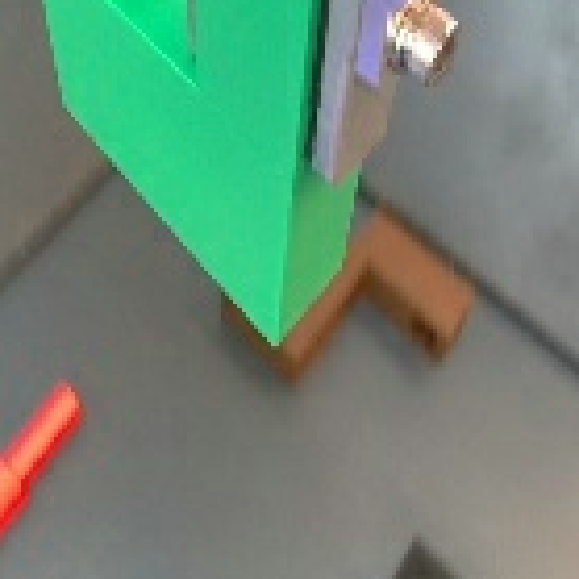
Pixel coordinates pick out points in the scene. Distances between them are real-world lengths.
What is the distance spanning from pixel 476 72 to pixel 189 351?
0.23m

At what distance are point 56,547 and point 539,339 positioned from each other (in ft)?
1.01

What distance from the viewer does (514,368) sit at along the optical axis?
42.3 cm

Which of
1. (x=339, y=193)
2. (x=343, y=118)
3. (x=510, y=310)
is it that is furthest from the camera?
(x=510, y=310)

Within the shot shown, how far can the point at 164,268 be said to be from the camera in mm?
432

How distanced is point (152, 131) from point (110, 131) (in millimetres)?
27

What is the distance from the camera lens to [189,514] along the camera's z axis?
1.212 feet

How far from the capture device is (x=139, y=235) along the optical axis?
0.44m

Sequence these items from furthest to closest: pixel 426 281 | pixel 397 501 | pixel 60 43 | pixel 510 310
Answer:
pixel 510 310
pixel 426 281
pixel 397 501
pixel 60 43

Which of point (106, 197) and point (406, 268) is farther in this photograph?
point (106, 197)

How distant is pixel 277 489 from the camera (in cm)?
38.0

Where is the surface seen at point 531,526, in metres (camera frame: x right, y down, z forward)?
(0.134, 0.098, 0.383)

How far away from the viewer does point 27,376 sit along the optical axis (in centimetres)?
39.4

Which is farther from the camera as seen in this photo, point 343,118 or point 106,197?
point 106,197

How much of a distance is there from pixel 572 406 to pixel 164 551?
0.25 metres

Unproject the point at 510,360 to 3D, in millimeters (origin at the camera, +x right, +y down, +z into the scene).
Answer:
(138, 32, 425)

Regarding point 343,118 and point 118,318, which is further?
point 118,318

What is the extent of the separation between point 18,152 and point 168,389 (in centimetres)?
15.5

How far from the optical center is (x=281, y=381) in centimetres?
40.6

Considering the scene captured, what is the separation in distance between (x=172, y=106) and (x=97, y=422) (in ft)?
0.83

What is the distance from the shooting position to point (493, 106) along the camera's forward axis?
421 millimetres

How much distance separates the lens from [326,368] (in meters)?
0.41

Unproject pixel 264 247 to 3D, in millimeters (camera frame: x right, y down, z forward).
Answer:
(-7, -8, 170)
